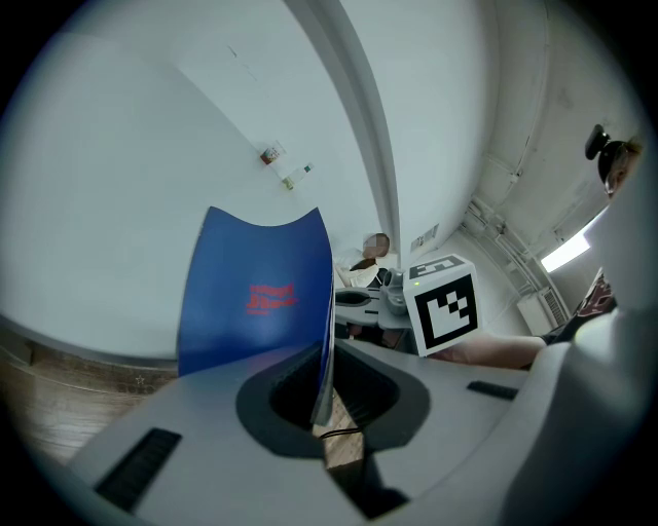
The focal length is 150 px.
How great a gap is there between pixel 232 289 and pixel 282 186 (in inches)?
33.23

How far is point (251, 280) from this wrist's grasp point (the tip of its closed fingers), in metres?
0.091

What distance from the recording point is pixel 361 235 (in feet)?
5.665

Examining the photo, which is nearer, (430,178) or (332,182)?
(332,182)

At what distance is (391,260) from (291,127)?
238.7 cm

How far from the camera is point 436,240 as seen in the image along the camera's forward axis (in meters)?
2.594

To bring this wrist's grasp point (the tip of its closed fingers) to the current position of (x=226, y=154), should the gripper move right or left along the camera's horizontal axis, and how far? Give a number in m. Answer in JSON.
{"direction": "left", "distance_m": 0.362}

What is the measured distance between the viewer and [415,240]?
2176mm

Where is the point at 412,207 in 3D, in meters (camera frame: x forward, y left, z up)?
(1.476, -0.899, 0.609)

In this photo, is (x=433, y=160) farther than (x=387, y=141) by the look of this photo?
Yes

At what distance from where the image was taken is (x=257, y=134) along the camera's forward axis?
634 millimetres

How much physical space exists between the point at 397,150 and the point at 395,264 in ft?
7.074

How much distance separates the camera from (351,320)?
0.155 meters

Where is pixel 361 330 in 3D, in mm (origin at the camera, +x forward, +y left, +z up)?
(160, -36, -72)

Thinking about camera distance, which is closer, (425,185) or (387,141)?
(387,141)

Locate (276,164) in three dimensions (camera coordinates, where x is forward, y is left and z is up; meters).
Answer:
(0.810, 0.308, 0.593)

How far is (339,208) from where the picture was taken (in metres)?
1.287

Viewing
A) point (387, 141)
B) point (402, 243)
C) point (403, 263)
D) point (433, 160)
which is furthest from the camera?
point (403, 263)

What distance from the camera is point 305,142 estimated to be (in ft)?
2.537

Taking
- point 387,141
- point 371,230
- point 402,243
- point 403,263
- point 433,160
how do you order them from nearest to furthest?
1. point 387,141
2. point 433,160
3. point 371,230
4. point 402,243
5. point 403,263

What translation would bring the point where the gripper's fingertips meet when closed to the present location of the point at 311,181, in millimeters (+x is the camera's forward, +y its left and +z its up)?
(882, 123, 625)

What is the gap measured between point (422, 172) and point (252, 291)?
1.582m

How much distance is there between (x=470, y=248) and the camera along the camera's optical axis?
2521 millimetres

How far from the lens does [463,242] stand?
8.598 feet

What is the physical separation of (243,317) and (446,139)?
5.741ft

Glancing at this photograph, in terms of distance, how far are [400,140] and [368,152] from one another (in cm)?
24.2
